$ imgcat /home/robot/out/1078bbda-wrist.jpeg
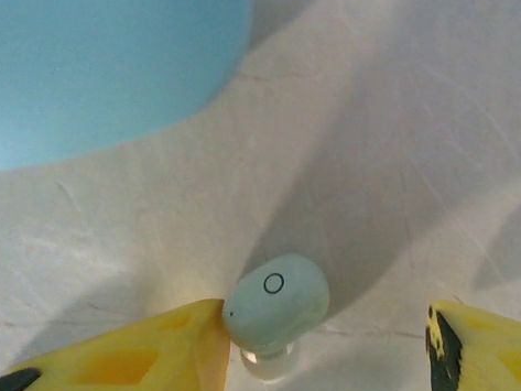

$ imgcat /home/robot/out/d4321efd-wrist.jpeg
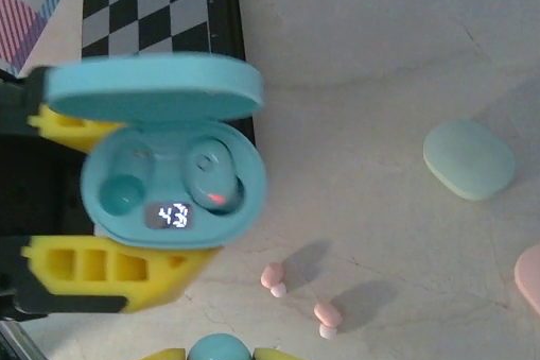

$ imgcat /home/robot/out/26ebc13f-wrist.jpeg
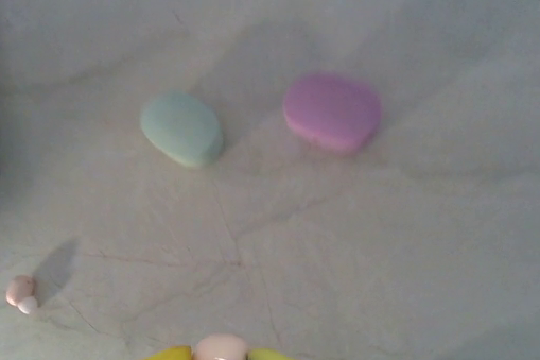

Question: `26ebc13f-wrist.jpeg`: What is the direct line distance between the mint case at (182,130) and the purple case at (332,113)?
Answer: around 94 millimeters

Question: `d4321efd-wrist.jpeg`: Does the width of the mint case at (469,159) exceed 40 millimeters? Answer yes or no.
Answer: yes

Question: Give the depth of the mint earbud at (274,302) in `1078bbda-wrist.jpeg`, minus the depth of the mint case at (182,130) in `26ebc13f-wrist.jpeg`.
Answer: -189 millimeters

